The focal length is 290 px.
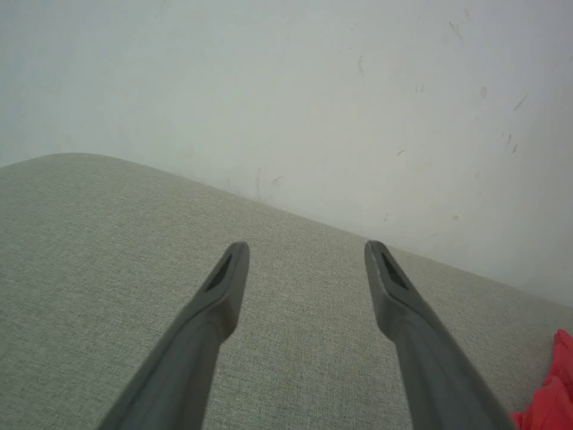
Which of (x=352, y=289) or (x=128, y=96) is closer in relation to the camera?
(x=352, y=289)

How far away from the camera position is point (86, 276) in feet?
0.822

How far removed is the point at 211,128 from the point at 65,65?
0.952 feet

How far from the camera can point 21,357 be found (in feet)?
0.620

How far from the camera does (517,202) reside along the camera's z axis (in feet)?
1.656

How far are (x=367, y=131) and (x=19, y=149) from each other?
734 mm

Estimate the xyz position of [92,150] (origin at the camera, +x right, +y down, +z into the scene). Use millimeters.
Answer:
(-397, -133, 636)

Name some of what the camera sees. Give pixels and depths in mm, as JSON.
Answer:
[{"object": "pale wall", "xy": [356, 89], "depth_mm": 482}]

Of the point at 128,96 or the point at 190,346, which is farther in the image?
the point at 128,96

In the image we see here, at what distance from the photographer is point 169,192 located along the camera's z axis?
0.417 m

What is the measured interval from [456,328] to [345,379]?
158mm

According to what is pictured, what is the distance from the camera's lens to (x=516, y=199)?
0.503 metres

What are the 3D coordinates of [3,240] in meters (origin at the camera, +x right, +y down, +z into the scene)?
(-0.241, 0.022, 0.267)

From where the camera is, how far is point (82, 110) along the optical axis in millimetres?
600

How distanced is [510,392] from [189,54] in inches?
24.75

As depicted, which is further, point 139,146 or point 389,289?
point 139,146

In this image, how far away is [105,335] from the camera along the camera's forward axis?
0.210 meters

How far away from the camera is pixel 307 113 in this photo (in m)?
0.516
